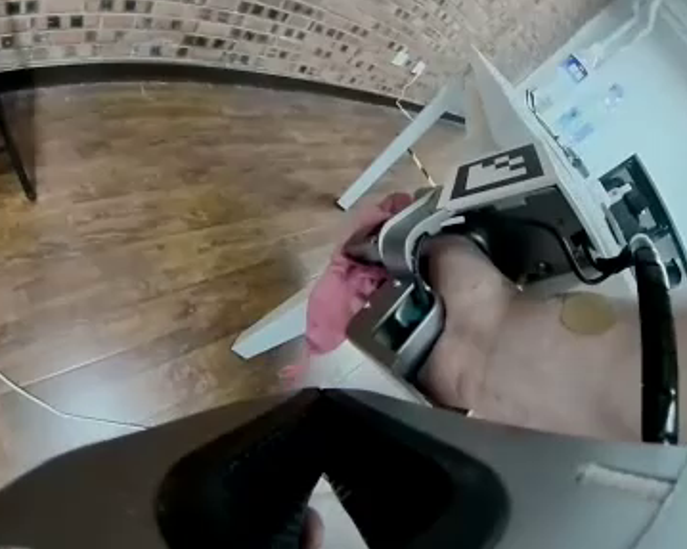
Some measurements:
Input: What's the z-distance of the cloth located at [345, 284] from the camera? Report lengths in centimeters.
Output: 26.5
Input: What's the z-distance of the surface at [538, 387] from the camera? Report lengths in centimeters.
Output: 10.3
Input: What's the z-distance of the surface at [178, 310] from the camera? Report lengths in centimeters.
Output: 66.9
Input: What's the z-distance of the surface at [188, 268] from the camera? Report lengths in centimeters.
Output: 72.5
Input: What's the z-distance of the surface at [322, 171] from the camera? Report lengths in centimeters.
Output: 122.4
Input: What's the z-distance of the surface at [421, 274] from the camera? Report lengths in centimeters.
Output: 16.3
